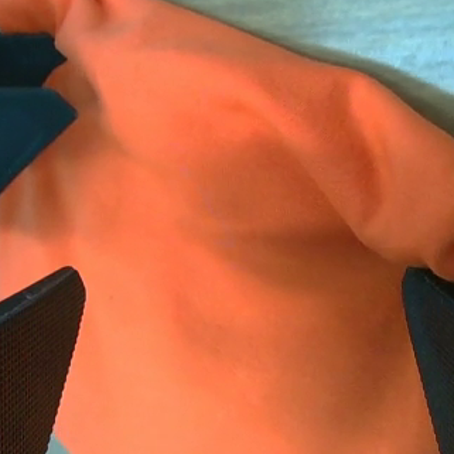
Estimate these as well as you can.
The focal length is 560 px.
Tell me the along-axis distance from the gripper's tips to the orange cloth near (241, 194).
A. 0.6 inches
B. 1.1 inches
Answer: B.
